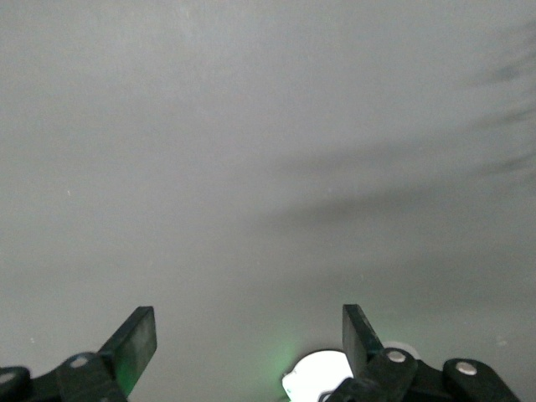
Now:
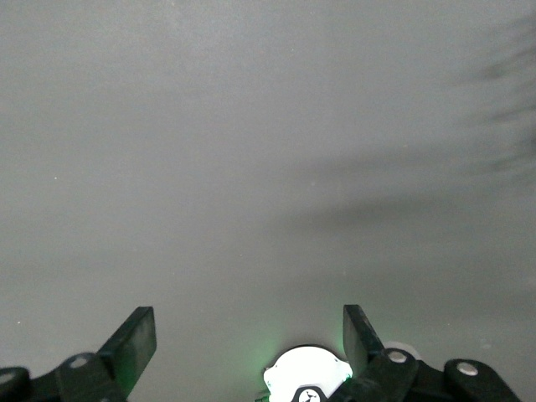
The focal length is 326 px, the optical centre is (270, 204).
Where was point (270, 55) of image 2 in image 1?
[286, 63]
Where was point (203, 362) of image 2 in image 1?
[221, 370]
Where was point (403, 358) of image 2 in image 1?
on the gripper
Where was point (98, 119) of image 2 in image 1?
[112, 131]
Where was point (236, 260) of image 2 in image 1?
[254, 267]
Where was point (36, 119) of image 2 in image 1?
[49, 133]
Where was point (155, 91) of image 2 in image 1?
[170, 102]
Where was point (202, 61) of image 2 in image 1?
[218, 71]
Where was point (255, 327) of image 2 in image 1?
[273, 333]
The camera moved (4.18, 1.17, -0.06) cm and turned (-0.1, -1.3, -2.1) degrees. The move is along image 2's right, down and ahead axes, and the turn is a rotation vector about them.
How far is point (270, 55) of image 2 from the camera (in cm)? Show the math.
Match in image 1: (286, 63)
Lens distortion: small
Without the rotation = (286, 63) rotated by (0.1, 1.3, 2.1) degrees = (299, 63)
Parallax in x = 299 − 270 = 29 px
Pixels from centre = 299 − 270 = 29 px
Depth = (focal length × move right − pixels from centre × move ahead) ÷ parallax = (326 × 4.18 − 29 × (-0.06)) ÷ 29 = (1362.68 − (-1.74)) ÷ 29 = 1364.42 ÷ 29 = 47.0 cm
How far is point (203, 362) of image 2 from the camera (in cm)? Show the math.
Match in image 1: (221, 370)
Lens distortion: small
Without the rotation = (221, 370) rotated by (0.1, 1.3, 2.1) degrees = (223, 367)
Parallax in x = 223 − 203 = 20 px
Pixels from centre = 223 − 270 = -47 px
Depth = (focal length × move right − pixels from centre × move ahead) ÷ parallax = (326 × 4.18 − (-47) × (-0.06)) ÷ 20 = (1362.68 − 2.82) ÷ 20 = 1359.86 ÷ 20 = 68.0 cm
